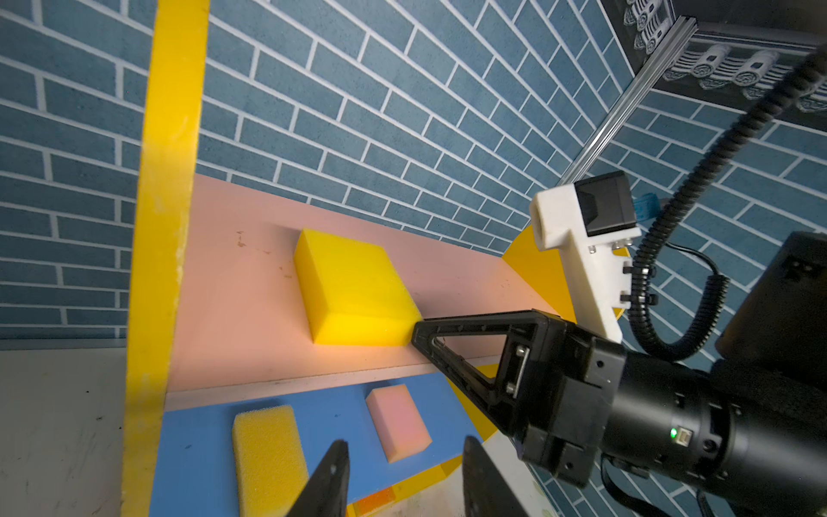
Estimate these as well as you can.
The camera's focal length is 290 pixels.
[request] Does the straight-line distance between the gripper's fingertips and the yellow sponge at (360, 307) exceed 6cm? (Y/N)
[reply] Y
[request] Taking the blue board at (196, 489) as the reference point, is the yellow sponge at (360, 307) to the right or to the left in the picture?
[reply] right
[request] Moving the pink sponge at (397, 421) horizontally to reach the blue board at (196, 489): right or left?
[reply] left
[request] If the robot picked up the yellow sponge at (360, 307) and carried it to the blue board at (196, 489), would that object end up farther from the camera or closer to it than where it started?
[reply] farther
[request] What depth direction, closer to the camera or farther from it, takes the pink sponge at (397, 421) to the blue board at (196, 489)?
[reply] closer
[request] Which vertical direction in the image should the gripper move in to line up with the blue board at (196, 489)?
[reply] down
